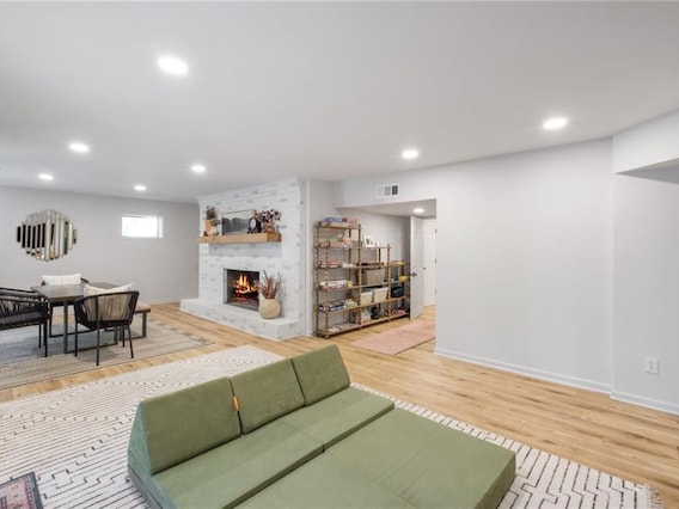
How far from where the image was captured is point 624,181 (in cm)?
318

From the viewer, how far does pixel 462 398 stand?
10.4 feet

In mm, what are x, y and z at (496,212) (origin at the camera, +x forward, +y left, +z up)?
(3994, -1761, 477)

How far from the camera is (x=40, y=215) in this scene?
6.21 metres

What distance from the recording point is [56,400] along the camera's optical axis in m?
2.88

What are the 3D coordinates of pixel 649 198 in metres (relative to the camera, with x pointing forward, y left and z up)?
(3.06, -2.61, 0.47)

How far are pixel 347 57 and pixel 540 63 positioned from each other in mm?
1084

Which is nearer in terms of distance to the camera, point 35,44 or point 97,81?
point 35,44

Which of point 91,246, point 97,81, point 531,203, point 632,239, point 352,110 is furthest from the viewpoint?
point 91,246

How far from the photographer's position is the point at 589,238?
3.44m

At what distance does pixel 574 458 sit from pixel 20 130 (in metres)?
5.11

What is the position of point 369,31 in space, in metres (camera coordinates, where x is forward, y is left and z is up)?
(1.68, -0.14, 1.08)

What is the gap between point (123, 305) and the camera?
3996 millimetres

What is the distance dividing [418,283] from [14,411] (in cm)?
588

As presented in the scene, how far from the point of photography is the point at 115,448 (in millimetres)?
2241

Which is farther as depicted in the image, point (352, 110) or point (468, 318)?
point (468, 318)

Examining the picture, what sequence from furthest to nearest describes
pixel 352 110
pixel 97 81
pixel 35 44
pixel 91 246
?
pixel 91 246 > pixel 352 110 > pixel 97 81 > pixel 35 44

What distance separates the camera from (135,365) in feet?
12.5

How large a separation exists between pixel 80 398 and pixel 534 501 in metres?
3.47

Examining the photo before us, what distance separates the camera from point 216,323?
19.8 feet

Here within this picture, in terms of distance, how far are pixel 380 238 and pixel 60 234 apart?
617cm

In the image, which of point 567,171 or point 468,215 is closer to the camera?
point 567,171

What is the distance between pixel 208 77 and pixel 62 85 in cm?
101
